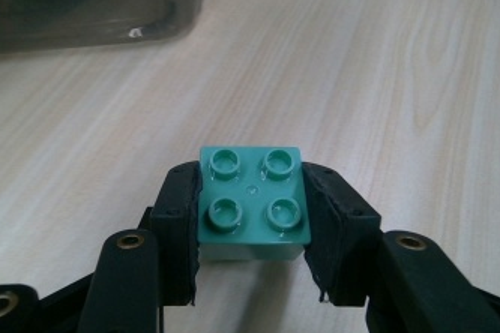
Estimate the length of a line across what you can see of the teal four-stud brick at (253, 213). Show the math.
Real span ≈ 3.2 cm
Edges: (253, 147), (253, 258)
Apparent span = 258 - 147 = 111 px
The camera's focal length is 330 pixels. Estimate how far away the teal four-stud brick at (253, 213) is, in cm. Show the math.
Depth = focal length * real span / apparent span = 330 * 3.2 / 111 = 9.5 cm
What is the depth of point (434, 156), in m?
0.14
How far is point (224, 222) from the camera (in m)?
0.09
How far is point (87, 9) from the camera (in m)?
0.17
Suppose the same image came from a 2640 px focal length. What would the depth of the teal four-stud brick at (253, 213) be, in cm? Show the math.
Depth = focal length * real span / apparent span = 2640 * 3.2 / 111 = 76.1 cm
